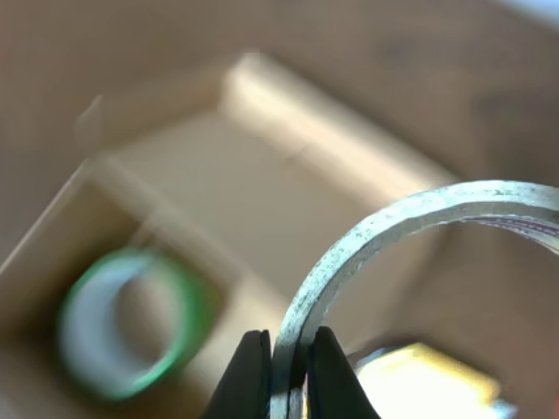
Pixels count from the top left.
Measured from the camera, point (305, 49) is 0.364m away.
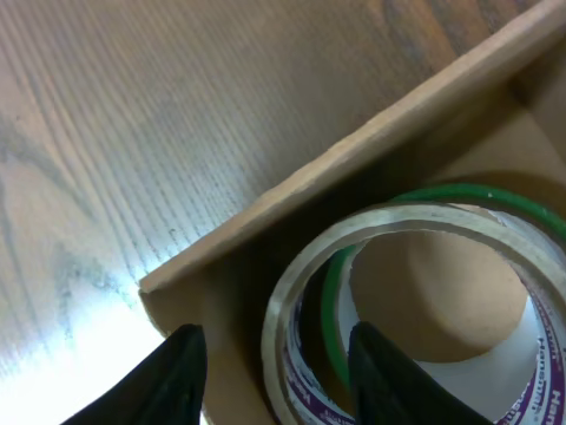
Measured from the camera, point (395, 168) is 0.174m away.
